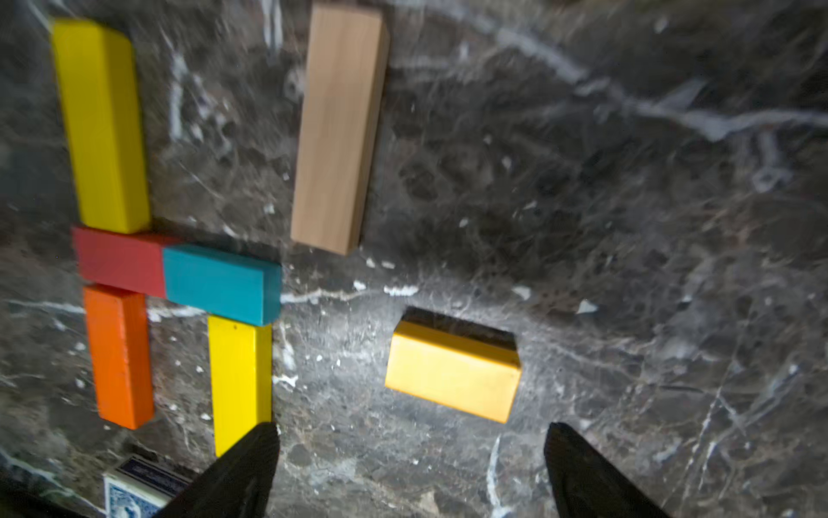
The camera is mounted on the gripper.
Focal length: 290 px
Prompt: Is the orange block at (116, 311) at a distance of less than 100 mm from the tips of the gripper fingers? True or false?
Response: False.

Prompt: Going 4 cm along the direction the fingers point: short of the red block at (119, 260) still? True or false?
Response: True.

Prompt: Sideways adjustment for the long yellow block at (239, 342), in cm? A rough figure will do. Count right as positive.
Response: -9

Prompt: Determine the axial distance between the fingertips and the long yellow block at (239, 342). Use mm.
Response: 61

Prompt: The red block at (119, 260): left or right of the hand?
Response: left

